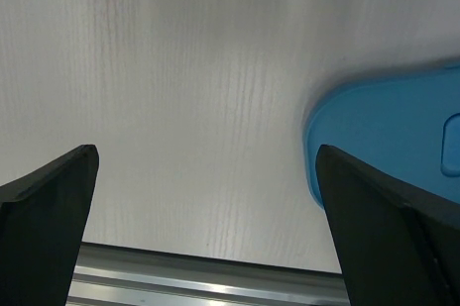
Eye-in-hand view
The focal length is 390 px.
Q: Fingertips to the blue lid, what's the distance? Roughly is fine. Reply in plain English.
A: It's 16 cm.
